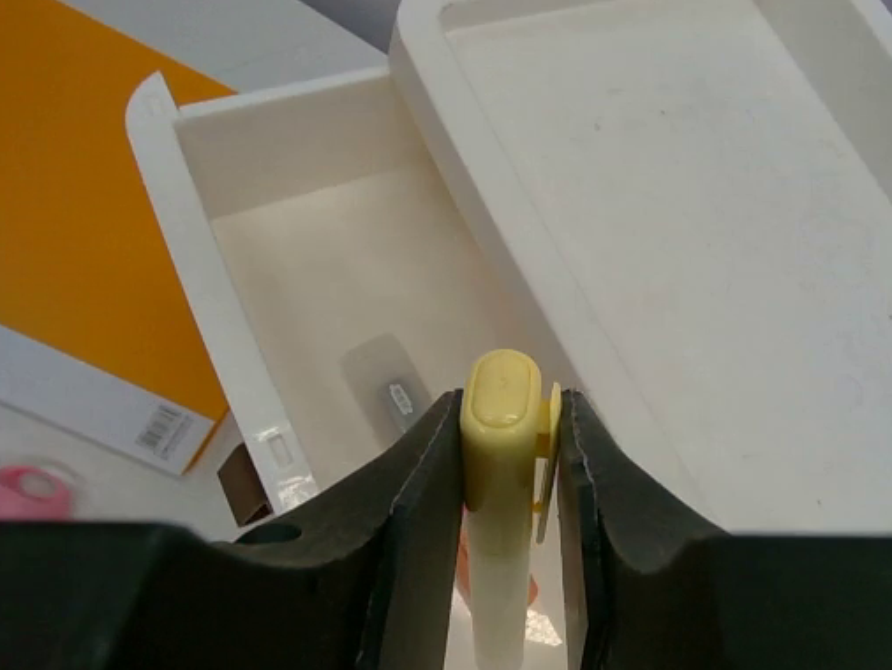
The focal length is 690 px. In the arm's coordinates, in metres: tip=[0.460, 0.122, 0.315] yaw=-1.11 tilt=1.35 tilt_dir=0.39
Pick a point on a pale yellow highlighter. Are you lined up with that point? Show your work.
Pale yellow highlighter: pixel (501, 498)
Spot straight below the gripper: (512, 408)
Error right in the image ≈ -0.003 m
Error up in the image ≈ -0.021 m
Image right, in the arm's axes = (cos(yaw), sin(yaw)) = (cos(-1.11), sin(-1.11)) = (0.445, -0.896)
Image up, in the arm's axes = (-sin(yaw), cos(yaw)) = (0.896, 0.445)
Move = error right × image right + error up × image up = -0.003 × (0.445, -0.896) + (-0.021) × (0.896, 0.445) = (-0.020, -0.007) m
Goal = tip + move = (0.460, 0.122) + (-0.020, -0.007) = (0.440, 0.115) m
Distance to move = √((-0.020)² + (-0.007)²) = 0.021 m
Lined up (within 0.02 m)? 0.021 ≥ 0.02, so no
